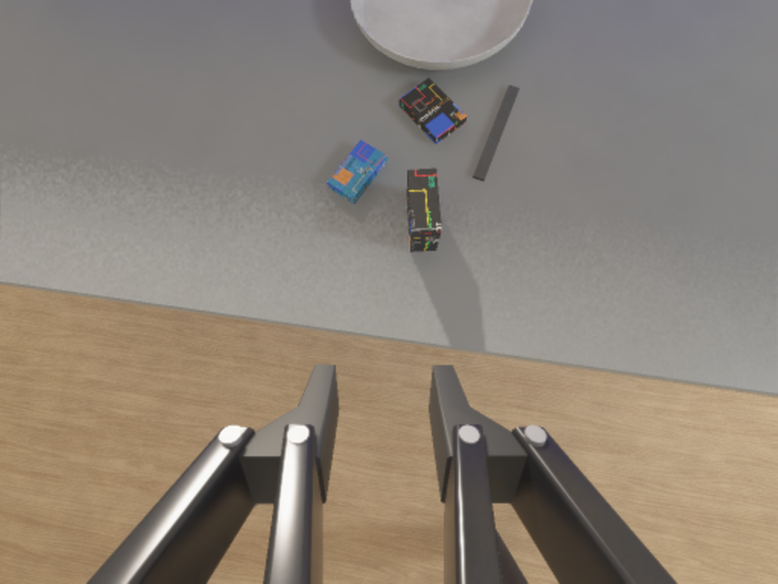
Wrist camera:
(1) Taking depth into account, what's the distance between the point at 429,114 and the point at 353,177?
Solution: 11.2 centimetres
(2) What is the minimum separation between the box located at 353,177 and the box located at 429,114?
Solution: 5.5 centimetres
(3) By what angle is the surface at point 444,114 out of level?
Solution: 0°
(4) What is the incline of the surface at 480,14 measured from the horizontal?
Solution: 0°
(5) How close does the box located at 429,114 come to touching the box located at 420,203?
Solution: 6.3 centimetres
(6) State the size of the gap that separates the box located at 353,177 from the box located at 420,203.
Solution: 4.3 centimetres
